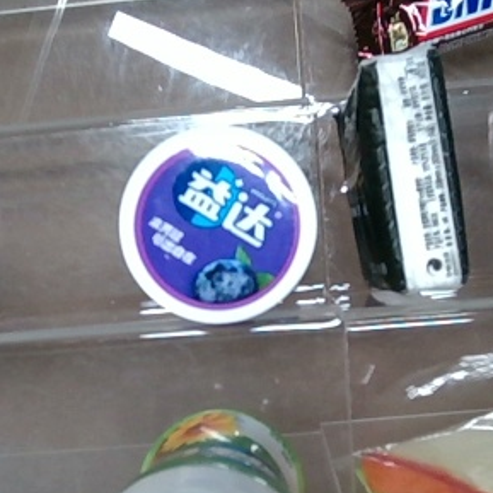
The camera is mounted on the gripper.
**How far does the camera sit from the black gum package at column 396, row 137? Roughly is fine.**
20 cm

